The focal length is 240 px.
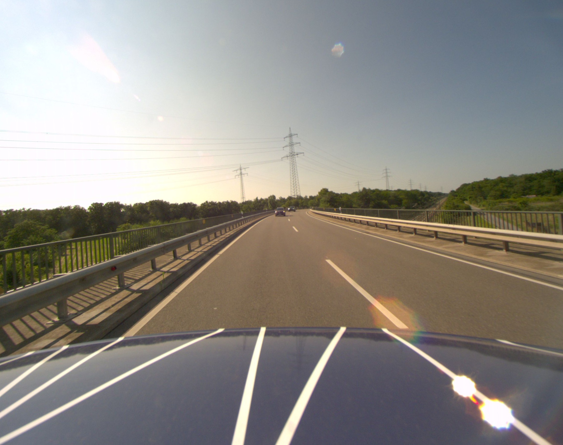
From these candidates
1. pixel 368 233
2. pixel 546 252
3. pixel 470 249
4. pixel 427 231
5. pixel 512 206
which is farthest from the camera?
pixel 512 206

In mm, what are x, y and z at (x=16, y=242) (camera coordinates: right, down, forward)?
(-82585, 6304, 67577)

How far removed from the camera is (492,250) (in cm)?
760

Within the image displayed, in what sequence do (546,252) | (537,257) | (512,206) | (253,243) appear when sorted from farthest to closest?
(512,206) > (253,243) > (537,257) > (546,252)

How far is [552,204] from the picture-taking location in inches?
2945

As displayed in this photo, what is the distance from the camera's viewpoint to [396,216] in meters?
14.1

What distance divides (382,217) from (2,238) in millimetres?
36669

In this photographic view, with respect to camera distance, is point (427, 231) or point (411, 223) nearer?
point (427, 231)

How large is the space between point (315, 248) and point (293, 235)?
456cm

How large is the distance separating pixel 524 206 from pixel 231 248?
10182 cm

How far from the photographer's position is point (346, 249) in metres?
9.10

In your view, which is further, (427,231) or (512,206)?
(512,206)

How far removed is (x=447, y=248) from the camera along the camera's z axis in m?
8.41

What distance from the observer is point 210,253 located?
8.43m

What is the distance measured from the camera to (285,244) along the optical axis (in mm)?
10467

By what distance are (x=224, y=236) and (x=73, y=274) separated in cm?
930

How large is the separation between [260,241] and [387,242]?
5698mm

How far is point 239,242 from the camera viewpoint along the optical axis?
11.8m

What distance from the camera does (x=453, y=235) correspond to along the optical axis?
8.15 m

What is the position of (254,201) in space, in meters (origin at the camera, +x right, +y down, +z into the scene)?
(-8.28, -6.21, 68.79)

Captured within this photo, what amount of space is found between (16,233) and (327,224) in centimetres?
10217

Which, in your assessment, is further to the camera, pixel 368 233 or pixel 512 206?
pixel 512 206

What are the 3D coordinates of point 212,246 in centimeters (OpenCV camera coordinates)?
(-306, 103, 1018)
